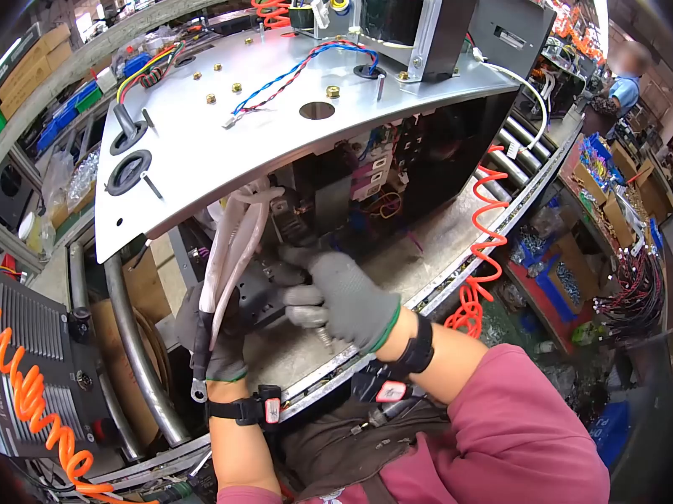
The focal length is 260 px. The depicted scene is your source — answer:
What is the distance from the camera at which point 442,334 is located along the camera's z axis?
253 millimetres

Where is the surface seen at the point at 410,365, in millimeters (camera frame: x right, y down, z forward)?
(71, 110, 226)

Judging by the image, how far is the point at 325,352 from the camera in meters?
0.371

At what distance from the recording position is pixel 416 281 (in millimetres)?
425

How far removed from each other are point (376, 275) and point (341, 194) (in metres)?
0.189

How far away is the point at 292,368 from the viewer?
35.5 cm

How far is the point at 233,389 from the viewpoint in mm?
260

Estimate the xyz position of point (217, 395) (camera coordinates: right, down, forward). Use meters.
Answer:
(-0.146, 0.177, 0.257)

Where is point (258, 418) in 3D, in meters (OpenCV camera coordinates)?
(-0.102, 0.218, 0.277)

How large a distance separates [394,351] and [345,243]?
248mm

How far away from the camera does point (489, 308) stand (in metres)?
1.160

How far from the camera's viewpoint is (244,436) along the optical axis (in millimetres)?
243

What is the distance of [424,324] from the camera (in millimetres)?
245

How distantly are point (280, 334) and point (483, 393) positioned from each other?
29.8 cm

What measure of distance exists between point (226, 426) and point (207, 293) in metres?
0.177

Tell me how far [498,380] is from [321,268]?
20.0 centimetres

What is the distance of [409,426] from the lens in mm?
412

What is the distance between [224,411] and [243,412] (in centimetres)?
2.6
